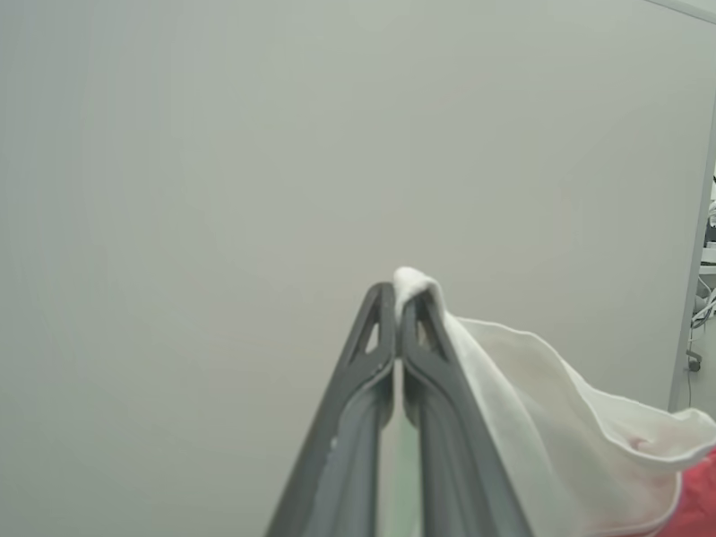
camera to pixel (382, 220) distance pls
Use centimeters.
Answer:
52.1 cm
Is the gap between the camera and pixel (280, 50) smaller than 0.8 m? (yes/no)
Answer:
Yes
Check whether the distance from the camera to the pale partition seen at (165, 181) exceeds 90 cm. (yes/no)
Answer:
No
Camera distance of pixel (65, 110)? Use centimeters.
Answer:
41.3 cm
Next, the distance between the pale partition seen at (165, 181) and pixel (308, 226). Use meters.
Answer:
0.152 m
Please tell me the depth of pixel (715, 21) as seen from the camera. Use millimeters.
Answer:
615 mm
